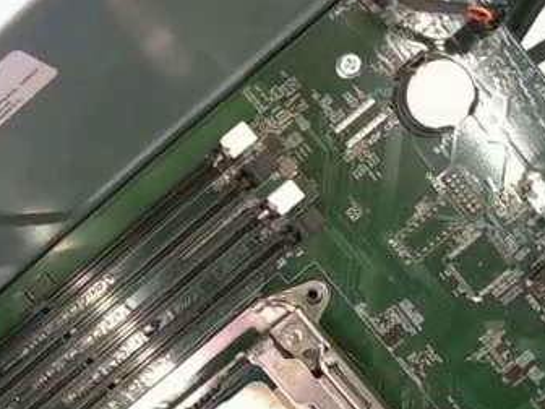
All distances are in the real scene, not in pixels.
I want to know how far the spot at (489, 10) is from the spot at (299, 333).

0.106 m.

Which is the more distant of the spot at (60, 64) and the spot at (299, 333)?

The spot at (299, 333).

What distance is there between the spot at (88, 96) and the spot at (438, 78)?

0.115 m.

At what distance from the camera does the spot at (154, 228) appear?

0.198 m.

